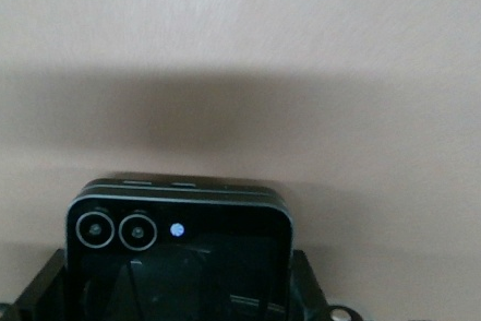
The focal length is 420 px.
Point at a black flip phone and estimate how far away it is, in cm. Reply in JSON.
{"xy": [179, 262], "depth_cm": 12.9}
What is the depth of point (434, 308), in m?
0.169
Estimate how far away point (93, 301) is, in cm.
13.1
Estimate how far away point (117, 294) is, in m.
0.130
